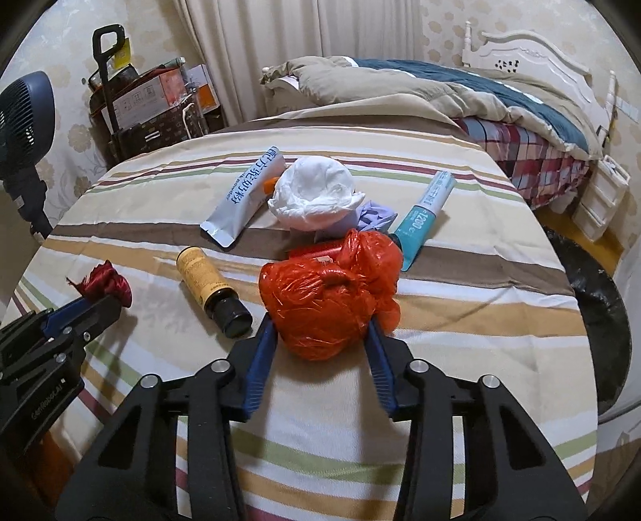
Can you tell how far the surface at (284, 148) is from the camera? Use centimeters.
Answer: I'd estimate 29.8 cm.
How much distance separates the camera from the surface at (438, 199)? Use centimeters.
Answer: The depth is 16.8 cm.
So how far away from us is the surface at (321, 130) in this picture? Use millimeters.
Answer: Looks like 328 mm.
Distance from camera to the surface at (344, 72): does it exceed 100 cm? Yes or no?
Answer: No.
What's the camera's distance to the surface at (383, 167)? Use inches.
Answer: I'd estimate 9.6 in.
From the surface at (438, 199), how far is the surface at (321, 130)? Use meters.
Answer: My estimate is 0.232 m.
